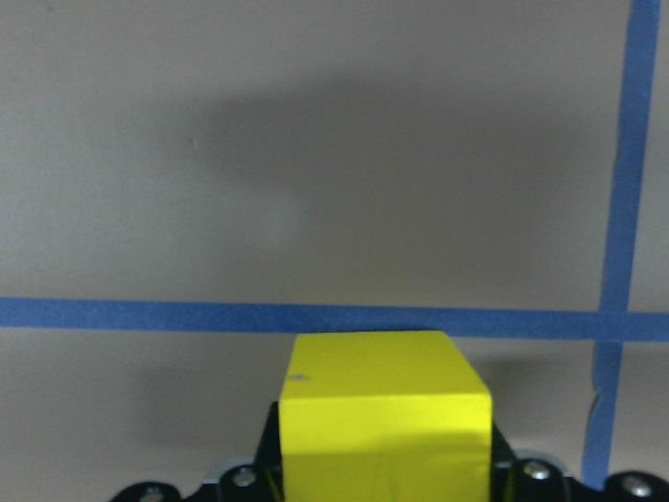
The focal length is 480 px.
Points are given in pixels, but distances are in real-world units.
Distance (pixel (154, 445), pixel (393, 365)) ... 9.4 centimetres.
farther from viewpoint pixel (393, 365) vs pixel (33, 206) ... Pixel (33, 206).
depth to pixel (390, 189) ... 15.6 centimetres.
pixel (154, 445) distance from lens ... 16.7 centimetres.
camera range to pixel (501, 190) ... 15.7 centimetres.
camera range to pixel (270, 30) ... 14.9 centimetres.
